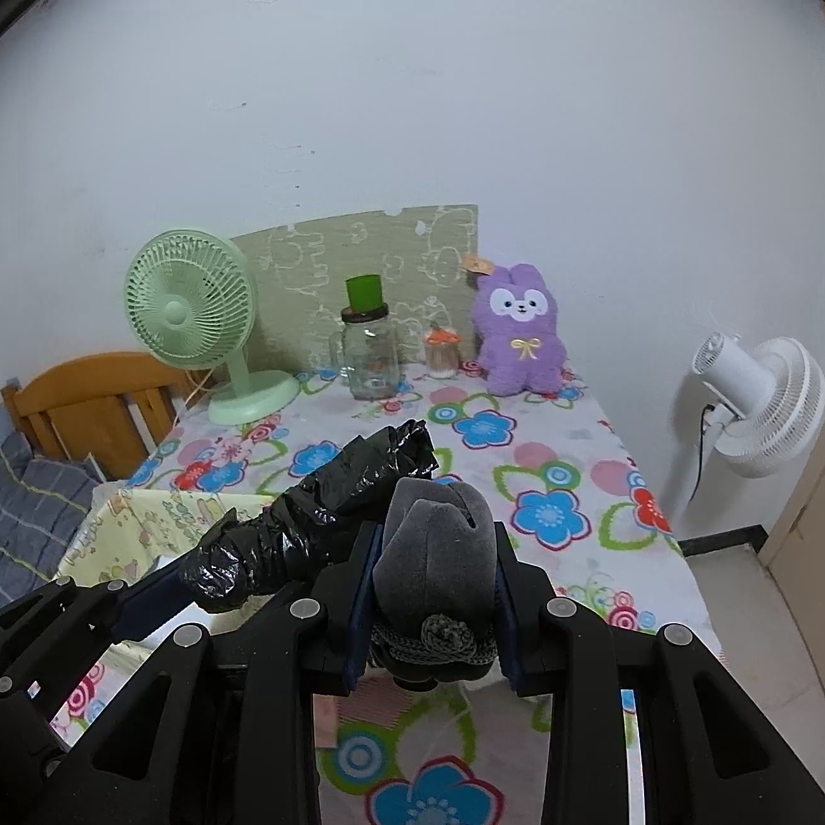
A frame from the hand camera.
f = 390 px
Is it left or right that the green fan at pixel (188, 290) needs to move in order to be horizontally centred in the image? Right
In the picture, would the purple plush at pixel (523, 353) be moved right or left to get to the green fan at pixel (188, 290)? Left
Is the purple plush at pixel (523, 353) under 20 cm across? Return a boolean. True
